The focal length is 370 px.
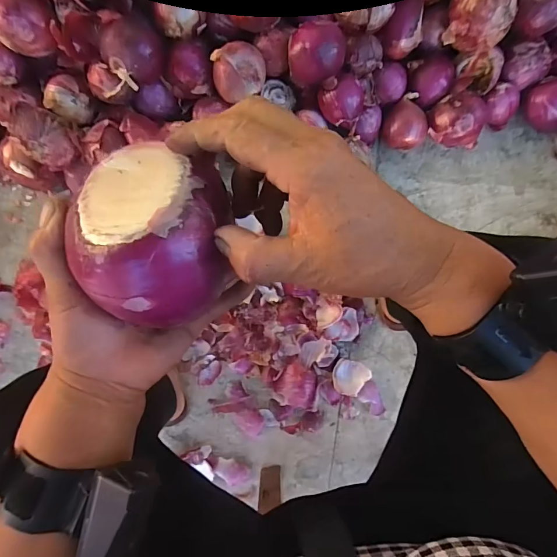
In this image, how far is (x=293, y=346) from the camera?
0.714 m

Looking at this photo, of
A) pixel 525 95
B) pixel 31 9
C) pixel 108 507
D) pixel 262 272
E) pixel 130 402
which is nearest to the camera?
pixel 262 272

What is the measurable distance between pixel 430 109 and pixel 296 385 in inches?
22.00

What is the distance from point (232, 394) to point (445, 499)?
462 mm

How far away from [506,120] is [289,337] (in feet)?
1.844

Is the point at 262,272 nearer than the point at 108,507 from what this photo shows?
Yes

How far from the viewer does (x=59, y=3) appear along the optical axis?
21.36 inches

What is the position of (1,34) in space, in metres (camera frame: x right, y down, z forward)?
(-0.398, -0.350, 0.537)

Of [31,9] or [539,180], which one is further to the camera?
[539,180]

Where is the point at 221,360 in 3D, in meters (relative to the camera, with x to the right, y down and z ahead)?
(-0.109, 0.156, 0.713)

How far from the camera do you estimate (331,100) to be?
0.608 m

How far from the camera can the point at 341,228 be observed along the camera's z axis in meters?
0.174

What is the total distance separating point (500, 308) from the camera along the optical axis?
184 mm

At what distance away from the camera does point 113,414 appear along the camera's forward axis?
235 mm

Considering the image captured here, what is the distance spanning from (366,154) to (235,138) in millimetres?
544

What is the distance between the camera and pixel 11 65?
22.78 inches

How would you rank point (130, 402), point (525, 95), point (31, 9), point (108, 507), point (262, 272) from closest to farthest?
point (262, 272) → point (108, 507) → point (130, 402) → point (31, 9) → point (525, 95)

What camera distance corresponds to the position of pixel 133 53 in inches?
21.43

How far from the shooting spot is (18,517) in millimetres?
211

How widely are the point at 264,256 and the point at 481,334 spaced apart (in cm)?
11.6

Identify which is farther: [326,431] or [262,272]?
[326,431]

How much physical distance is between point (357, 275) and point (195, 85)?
1.812ft

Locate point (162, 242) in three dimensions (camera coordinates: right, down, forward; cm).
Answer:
(-5.6, -1.8, 18.1)
